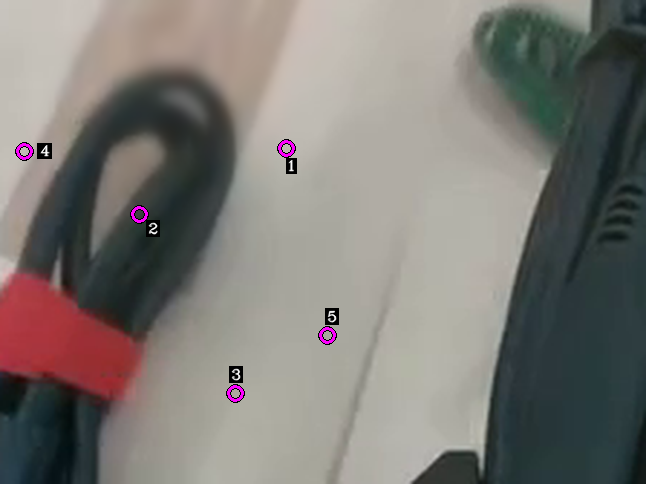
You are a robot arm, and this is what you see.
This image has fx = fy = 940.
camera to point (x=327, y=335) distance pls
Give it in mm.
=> Approx. 214 mm.
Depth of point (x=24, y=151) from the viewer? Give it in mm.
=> Approx. 235 mm.
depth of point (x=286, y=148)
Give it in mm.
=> Approx. 235 mm.
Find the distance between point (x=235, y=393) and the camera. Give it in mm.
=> Approx. 208 mm.
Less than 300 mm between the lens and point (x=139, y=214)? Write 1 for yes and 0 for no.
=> 1
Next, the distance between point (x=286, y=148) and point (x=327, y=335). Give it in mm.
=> Approx. 49 mm.
